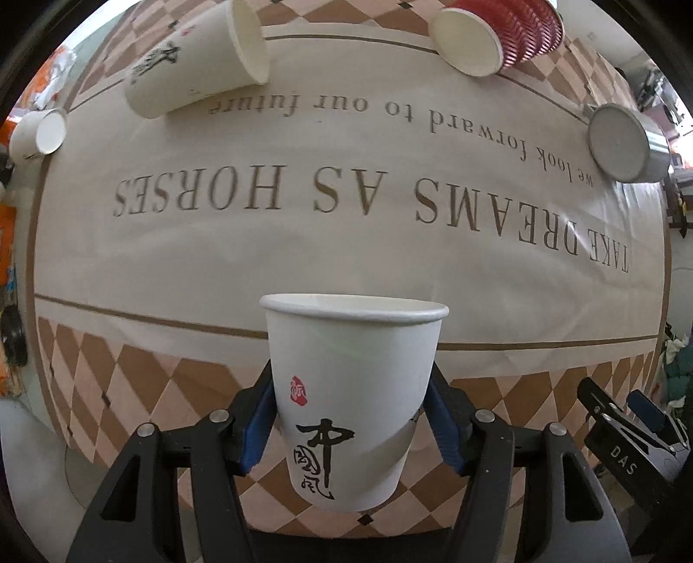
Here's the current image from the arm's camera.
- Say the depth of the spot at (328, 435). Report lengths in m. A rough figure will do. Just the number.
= 0.08
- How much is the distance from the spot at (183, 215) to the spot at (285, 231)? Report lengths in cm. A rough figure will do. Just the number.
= 7
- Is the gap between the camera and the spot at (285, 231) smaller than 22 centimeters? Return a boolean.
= True
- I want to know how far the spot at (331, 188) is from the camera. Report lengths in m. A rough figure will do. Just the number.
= 0.14
